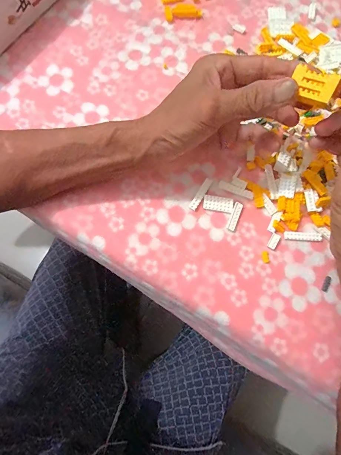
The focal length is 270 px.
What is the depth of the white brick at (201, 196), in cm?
29.7
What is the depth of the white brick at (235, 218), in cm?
29.5
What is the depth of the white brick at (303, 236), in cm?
29.2
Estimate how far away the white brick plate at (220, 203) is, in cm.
29.6
